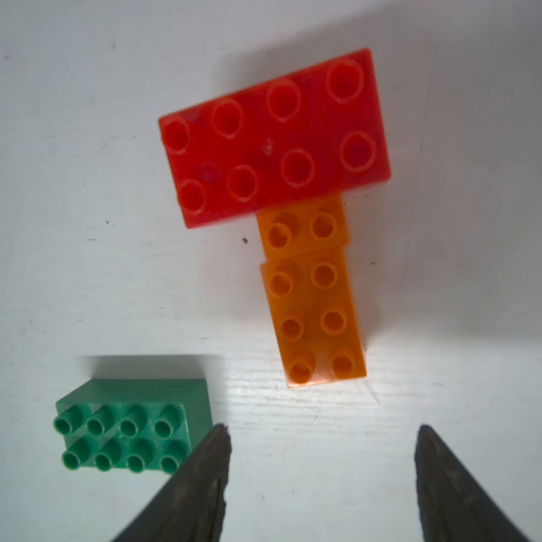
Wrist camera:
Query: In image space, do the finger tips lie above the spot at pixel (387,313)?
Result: No.
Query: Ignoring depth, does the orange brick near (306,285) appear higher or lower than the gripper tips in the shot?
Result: In the shot, the orange brick near (306,285) appears higher than the gripper tips.
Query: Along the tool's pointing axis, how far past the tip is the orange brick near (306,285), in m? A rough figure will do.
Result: Around 0.03 metres forward.
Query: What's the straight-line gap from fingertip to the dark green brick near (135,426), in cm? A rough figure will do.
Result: It's 9 centimetres.
